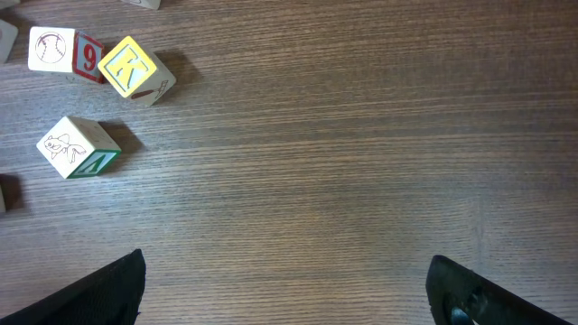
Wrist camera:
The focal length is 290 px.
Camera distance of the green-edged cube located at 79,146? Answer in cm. 18.9 cm
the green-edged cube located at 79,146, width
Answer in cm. 4.0 cm
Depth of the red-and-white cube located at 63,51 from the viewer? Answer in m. 0.190 m
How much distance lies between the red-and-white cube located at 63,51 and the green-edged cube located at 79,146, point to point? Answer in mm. 64 mm
